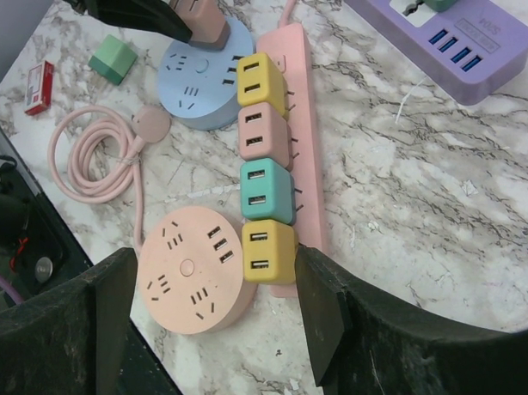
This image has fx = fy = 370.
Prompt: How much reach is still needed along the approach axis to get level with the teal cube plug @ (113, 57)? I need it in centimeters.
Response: Still 32.5 centimeters.

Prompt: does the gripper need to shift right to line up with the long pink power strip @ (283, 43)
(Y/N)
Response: Y

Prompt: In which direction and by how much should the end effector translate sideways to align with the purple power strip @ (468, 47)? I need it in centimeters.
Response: Best guess: 16.6 centimeters to the right.

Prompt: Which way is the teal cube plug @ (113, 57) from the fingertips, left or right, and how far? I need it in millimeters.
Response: Just about 127 millimeters to the left.

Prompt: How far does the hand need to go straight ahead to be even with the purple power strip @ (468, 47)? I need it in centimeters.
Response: 15.8 centimeters more.

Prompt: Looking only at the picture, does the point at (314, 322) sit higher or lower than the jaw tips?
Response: The point at (314, 322) is lower in the picture.

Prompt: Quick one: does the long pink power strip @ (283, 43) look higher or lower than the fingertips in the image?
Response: The long pink power strip @ (283, 43) is higher in the image.

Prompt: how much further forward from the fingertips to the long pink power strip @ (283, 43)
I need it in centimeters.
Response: About 23.1 centimeters.

